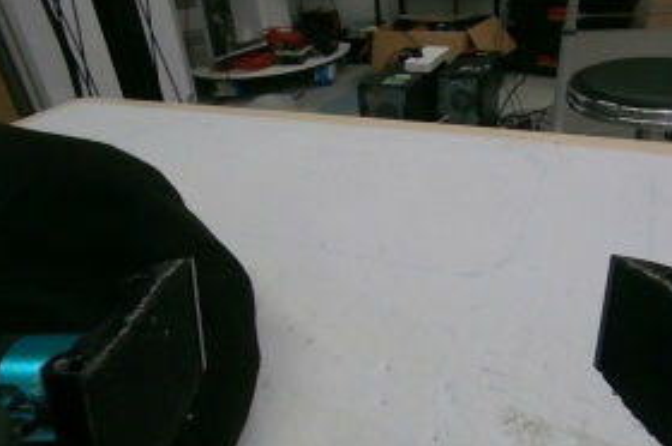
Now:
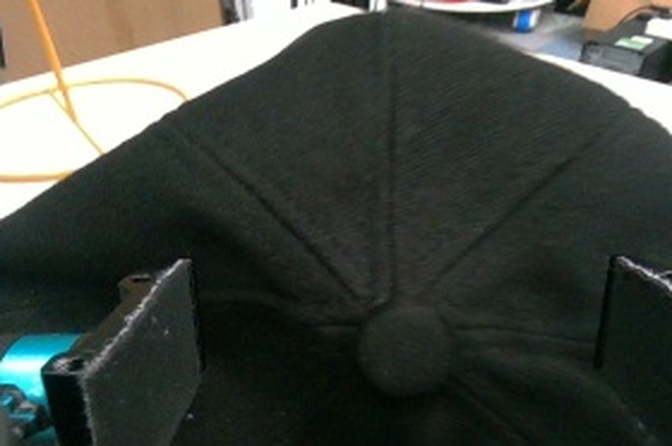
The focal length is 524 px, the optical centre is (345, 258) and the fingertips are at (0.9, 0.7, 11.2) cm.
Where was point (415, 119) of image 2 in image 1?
out of view
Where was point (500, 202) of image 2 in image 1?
out of view
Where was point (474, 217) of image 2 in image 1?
out of view
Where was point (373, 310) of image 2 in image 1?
out of view
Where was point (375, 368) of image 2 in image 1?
out of view
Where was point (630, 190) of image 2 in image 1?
[71, 194]
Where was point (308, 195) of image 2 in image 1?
out of view
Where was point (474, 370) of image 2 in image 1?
out of view
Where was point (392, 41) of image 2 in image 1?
out of view
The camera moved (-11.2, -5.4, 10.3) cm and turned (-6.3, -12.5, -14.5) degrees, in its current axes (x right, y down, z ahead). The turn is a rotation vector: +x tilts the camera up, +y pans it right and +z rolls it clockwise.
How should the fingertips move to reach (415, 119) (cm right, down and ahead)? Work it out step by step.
In image 1: out of view, so can't triangulate
Depth by eye ~ 11.7 cm
Right of the camera = (x - centre x) * depth / focal length = (415 - 345) * 11.7 / 524 = 1.6 cm
Down from the camera = (y - centre y) * depth / focal length = (119 - 258) * 11.7 / 524 = -3.1 cm
From the fingertips = (right, down, depth) - fingertips = (1.6, -3.1, 11.7) - (0.9, 0.7, 11.2) = (0.7, -3.8, 0.5) cm
Between the fingers? no
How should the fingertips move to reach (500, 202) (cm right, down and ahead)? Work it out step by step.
In image 1: out of view, so can't triangulate
Depth by eye ~ 11.3 cm
Right of the camera = (x - centre x) * depth / focal length = (500 - 345) * 11.3 / 524 = 3.3 cm
Down from the camera = (y - centre y) * depth / focal length = (202 - 258) * 11.3 / 524 = -1.2 cm
From the fingertips = (right, down, depth) - fingertips = (3.3, -1.2, 11.3) - (0.9, 0.7, 11.2) = (2.4, -1.9, 0.1) cm
Between the fingers? maybe
